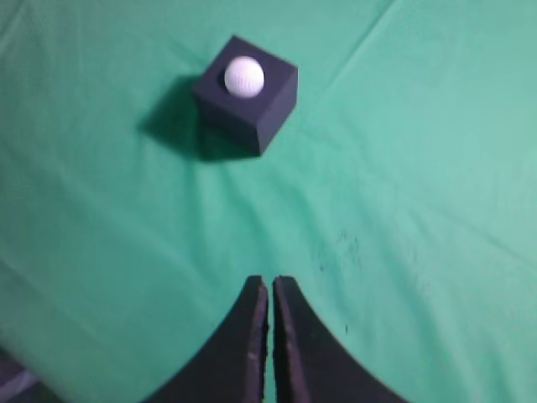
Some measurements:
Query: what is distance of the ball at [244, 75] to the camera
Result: 0.417 meters.
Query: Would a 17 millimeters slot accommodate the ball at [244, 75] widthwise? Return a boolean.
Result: false
